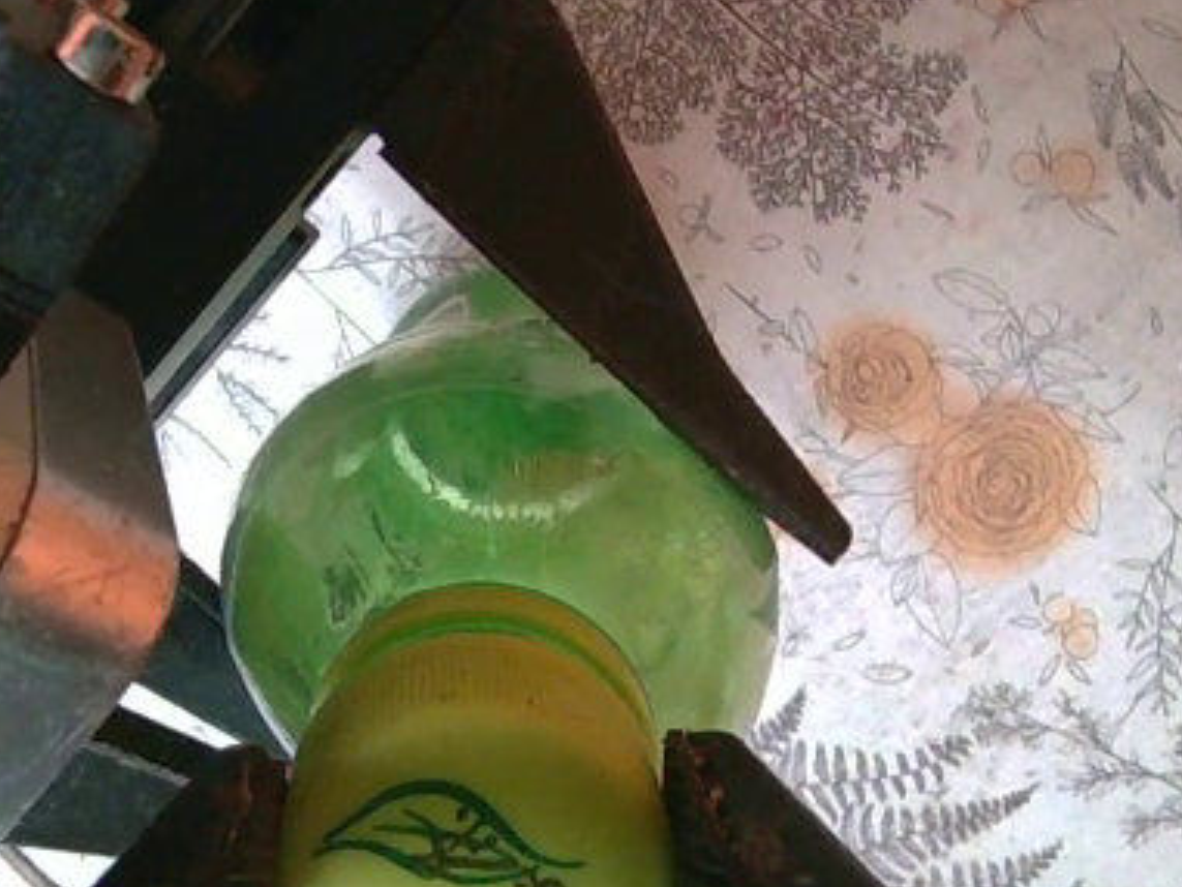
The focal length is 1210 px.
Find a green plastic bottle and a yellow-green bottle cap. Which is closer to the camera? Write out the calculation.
Green plastic bottle: pixel (435, 513), depth ≈ 12.2 cm
Yellow-green bottle cap: pixel (479, 869), depth ≈ 8.6 cm
Comparison: 8.6 < 12.2
Closer: yellow-green bottle cap
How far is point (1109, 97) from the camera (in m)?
0.289
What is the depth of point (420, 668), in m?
0.090
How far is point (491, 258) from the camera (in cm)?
11.6
